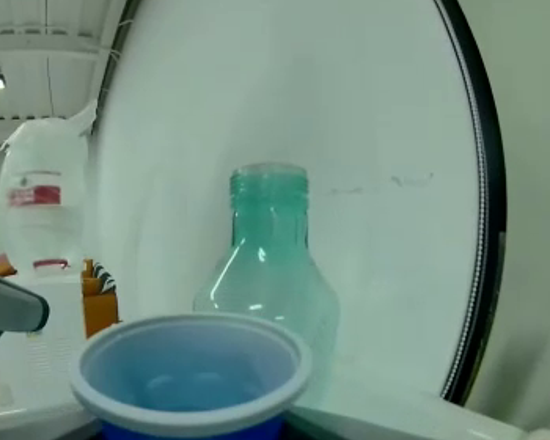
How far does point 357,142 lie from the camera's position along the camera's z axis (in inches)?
11.20

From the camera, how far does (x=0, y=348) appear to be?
30.4cm

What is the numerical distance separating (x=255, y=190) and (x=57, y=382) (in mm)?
820

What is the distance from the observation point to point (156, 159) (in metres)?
0.798

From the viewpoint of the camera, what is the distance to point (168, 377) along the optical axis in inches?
3.45

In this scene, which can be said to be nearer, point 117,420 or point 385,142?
point 117,420

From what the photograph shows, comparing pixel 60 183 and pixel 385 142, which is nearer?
pixel 385 142

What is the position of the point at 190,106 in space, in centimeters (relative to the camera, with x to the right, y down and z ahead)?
(-20.1, -30.9, 60.1)

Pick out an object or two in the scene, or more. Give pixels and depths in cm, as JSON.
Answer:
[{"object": "cup", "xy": [190, 392], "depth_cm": 9.0}]

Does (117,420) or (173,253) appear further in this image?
(173,253)

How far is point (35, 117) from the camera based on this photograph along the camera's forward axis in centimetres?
244.2

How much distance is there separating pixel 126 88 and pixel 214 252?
157.1 centimetres

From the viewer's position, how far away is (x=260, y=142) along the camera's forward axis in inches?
15.83

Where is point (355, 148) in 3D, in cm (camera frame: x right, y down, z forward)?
(9.2, -8.1, 28.5)

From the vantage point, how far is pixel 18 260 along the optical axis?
0.426 metres

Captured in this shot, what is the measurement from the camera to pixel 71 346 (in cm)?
45.3

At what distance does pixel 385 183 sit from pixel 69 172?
0.799 metres

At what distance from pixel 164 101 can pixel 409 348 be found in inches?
36.70
